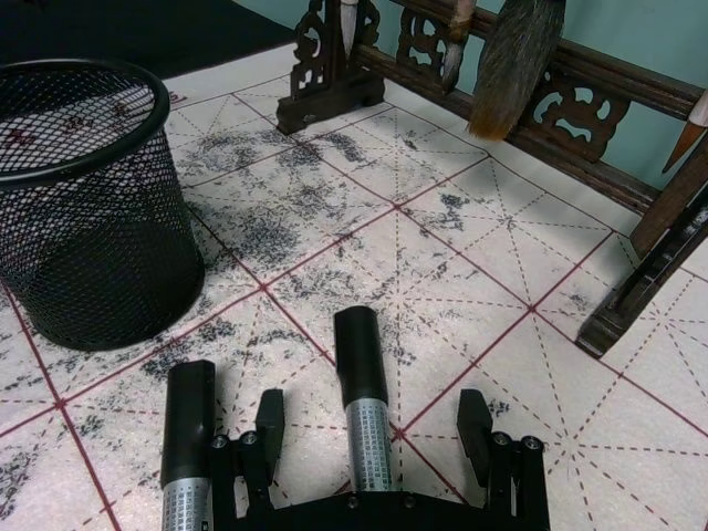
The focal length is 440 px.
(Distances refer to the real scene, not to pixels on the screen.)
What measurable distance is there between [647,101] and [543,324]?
11.1 cm

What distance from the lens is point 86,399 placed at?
0.596ft

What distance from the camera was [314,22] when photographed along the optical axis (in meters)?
0.293

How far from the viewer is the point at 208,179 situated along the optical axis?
11.32 inches

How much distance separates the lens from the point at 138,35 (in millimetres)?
440

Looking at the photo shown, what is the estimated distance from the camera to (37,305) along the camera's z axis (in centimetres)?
17.8

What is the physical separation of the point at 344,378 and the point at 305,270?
0.074 metres

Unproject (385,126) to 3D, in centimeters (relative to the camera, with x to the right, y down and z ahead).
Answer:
(2.7, -11.1, 34.6)

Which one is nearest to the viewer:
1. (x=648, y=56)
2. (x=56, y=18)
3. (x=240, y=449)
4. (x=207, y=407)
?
(x=240, y=449)

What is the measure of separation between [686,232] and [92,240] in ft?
0.772

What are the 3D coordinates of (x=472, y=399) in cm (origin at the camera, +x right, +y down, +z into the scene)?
(4.3, 4.8, 15.4)

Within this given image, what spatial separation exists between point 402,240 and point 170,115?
8.49 inches

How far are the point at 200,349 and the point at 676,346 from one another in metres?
0.234

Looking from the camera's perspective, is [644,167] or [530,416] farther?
[644,167]

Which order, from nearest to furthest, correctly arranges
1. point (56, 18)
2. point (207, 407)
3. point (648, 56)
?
point (207, 407) → point (648, 56) → point (56, 18)

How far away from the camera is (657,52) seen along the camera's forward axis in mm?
267

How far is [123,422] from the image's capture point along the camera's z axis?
17.6 cm

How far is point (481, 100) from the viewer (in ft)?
0.714

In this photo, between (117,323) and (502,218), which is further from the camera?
(502,218)

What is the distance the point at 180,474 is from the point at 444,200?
215 millimetres

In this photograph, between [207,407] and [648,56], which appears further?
[648,56]

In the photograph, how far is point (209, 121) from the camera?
33.7 cm

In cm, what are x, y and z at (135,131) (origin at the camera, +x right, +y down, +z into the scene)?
(-7.4, -4.6, 14.8)
